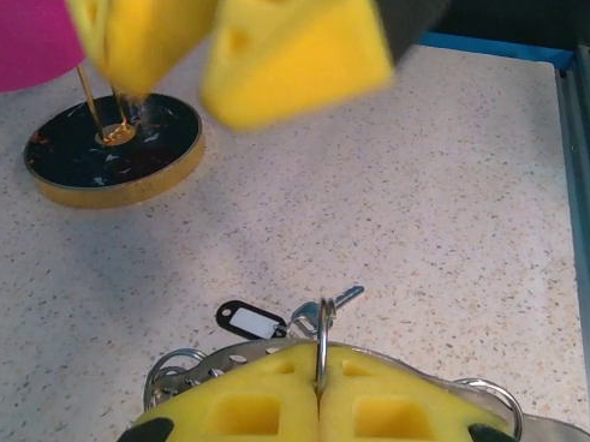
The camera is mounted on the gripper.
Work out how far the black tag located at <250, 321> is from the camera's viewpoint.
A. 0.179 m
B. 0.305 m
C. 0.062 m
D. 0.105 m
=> B
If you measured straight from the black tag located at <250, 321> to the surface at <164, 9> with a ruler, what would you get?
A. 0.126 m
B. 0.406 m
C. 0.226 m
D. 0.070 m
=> C
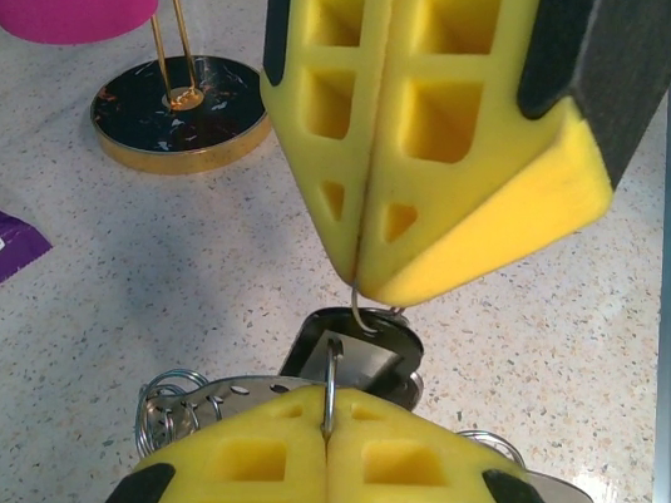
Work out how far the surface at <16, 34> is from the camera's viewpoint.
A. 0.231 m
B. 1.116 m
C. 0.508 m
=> A
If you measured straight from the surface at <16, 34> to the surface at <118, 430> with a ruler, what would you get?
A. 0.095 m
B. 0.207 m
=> B
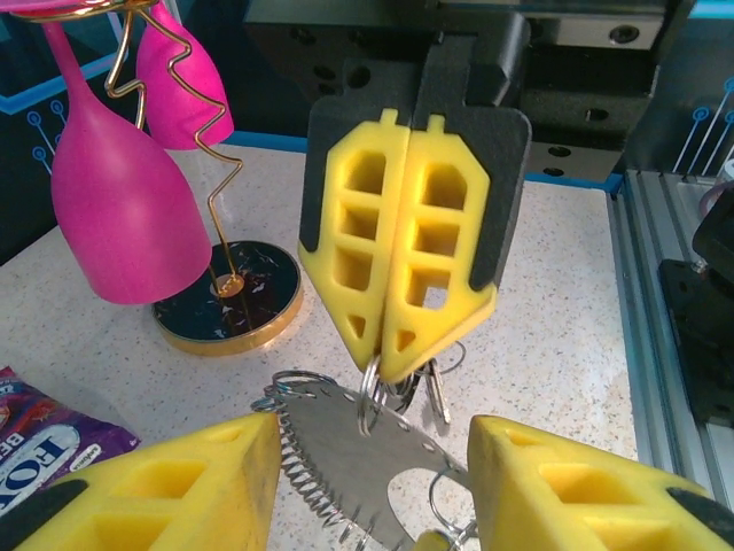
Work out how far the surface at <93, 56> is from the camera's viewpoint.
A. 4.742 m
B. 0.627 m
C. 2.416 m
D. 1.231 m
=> B
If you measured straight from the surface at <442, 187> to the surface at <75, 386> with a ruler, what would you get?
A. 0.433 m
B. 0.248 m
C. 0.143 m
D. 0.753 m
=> A
